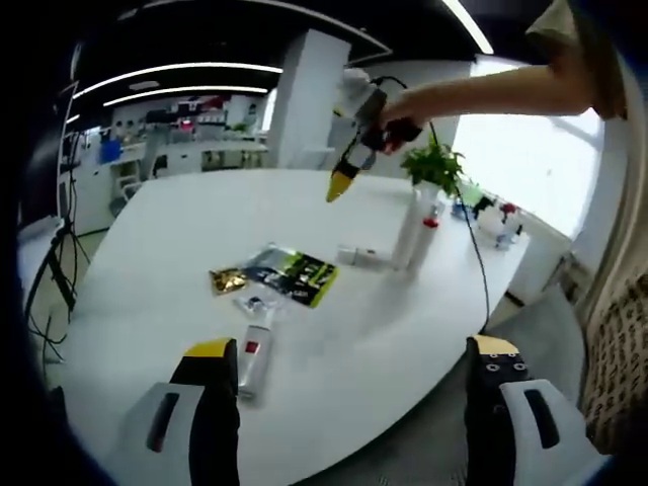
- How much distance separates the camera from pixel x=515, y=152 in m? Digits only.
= 1.54
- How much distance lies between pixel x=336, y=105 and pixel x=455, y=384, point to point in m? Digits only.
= 0.43
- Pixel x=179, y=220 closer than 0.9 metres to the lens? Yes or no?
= Yes.
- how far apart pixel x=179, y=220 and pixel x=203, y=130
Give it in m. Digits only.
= 4.77
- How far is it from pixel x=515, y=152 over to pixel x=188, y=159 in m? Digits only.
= 3.40
